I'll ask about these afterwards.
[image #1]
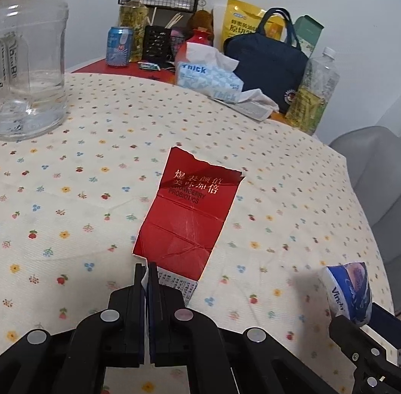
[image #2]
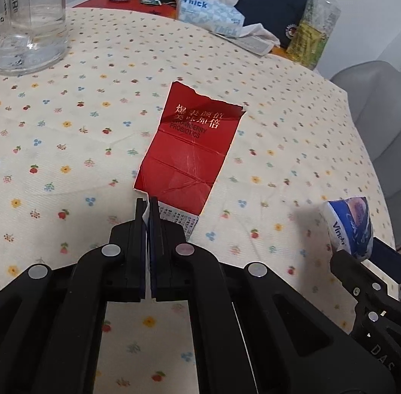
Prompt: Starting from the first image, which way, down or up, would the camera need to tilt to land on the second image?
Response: down

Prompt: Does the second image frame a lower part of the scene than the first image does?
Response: yes

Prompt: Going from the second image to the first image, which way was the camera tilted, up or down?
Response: up

